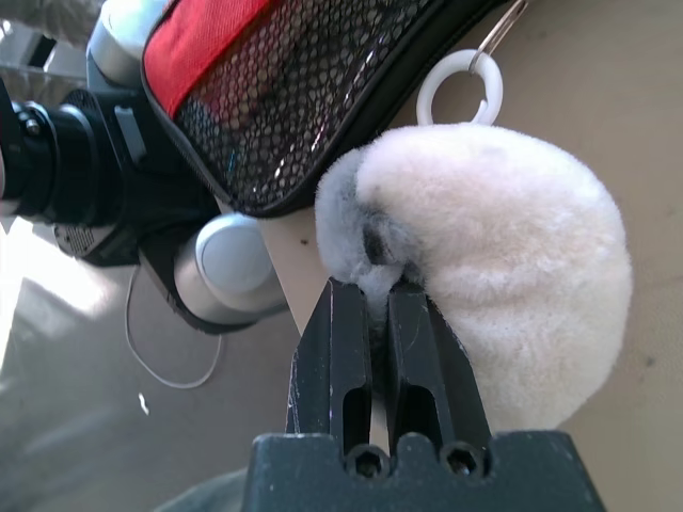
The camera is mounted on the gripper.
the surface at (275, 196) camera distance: 14.4 cm.
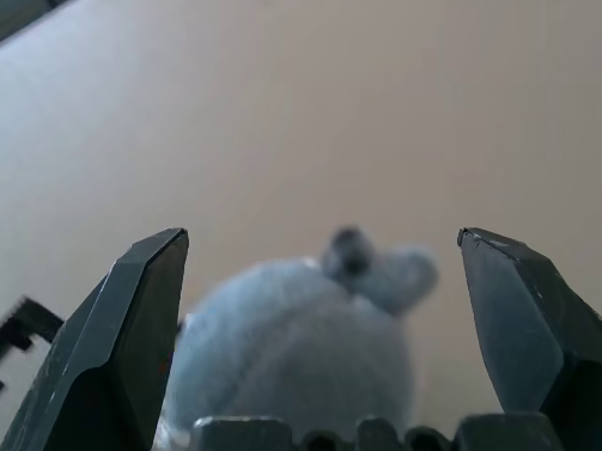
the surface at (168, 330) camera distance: 10.5 cm.
